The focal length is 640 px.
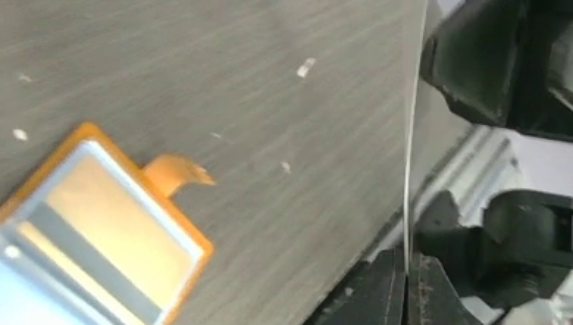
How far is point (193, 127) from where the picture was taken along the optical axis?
41.7 centimetres

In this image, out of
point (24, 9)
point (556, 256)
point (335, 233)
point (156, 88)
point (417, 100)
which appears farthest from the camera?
point (417, 100)

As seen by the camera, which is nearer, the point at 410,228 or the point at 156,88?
the point at 156,88

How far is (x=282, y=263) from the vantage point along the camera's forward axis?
449 millimetres

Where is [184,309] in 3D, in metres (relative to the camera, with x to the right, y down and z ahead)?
(-0.057, 0.085, 0.382)

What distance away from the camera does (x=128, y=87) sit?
388 mm

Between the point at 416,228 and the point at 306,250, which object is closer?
the point at 306,250

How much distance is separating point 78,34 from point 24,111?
56 millimetres

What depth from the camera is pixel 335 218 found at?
1.649 feet

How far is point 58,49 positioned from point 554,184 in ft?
2.099

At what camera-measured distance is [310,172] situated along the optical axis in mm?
491

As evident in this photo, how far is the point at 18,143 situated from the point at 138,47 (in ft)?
0.315

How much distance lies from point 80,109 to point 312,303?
207mm

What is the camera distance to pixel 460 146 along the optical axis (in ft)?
2.278

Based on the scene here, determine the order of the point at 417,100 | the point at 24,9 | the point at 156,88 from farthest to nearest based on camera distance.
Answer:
the point at 417,100 → the point at 156,88 → the point at 24,9

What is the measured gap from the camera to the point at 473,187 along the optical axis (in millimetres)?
688

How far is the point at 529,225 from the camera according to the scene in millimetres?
467

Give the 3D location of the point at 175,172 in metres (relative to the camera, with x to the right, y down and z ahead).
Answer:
(-0.061, 0.006, 0.382)

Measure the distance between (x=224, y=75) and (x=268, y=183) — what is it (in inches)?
3.09

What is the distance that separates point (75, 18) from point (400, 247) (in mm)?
324

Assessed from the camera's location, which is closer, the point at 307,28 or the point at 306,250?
the point at 306,250

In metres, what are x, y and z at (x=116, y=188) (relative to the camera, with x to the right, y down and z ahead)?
(-0.086, 0.014, 0.355)

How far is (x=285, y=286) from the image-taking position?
44.6cm
